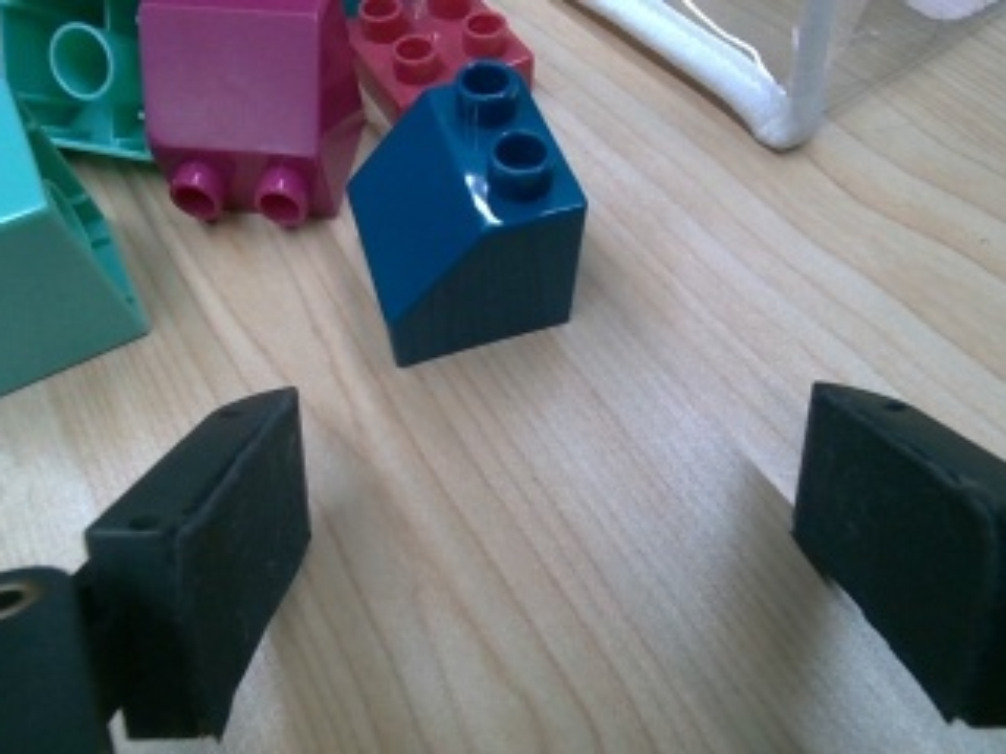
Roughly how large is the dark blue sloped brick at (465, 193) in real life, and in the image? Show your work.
Actual span ≈ 4.2 cm
Edge pixels: (435, 88), (507, 338)
Span in the image = sqrt((507 - 435)^2 + (338 - 88)^2) = 260 px
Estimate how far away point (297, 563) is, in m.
0.096
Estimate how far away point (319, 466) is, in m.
0.108
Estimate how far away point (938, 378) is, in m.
0.115
